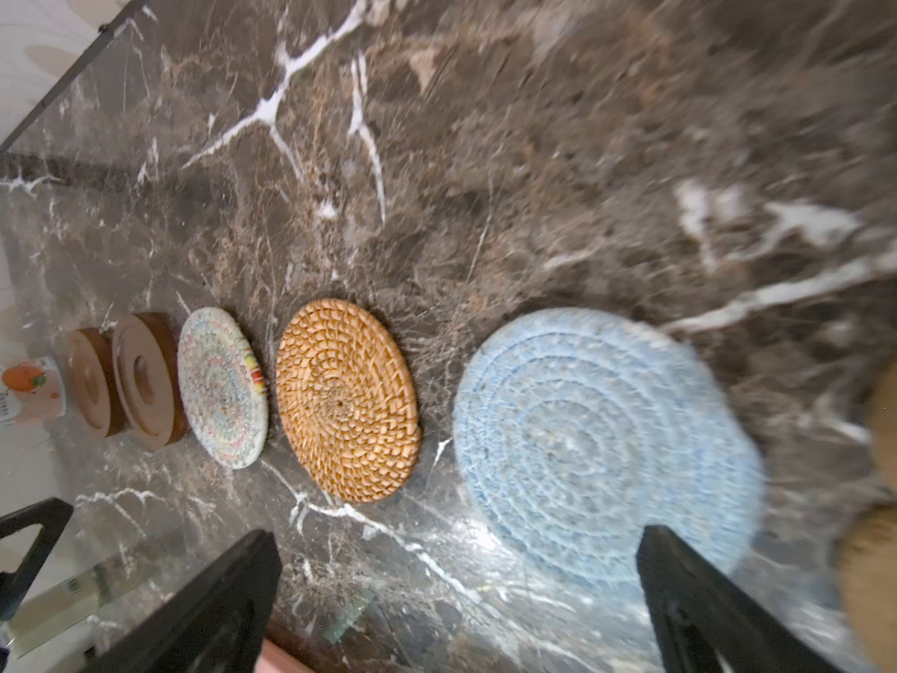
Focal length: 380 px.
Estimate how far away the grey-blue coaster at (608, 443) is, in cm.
14.2
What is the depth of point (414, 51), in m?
0.16
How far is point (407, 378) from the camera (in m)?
0.18
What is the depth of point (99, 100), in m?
0.31
